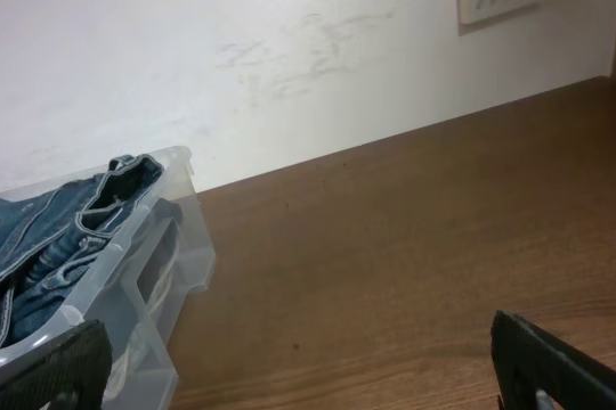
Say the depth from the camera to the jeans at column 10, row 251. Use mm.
315mm.

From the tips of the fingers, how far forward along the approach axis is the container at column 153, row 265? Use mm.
200mm.

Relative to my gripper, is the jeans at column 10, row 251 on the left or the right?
Left.

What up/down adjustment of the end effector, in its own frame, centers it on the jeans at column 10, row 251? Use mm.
97mm down.

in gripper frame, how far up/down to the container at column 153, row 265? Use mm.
114mm down.

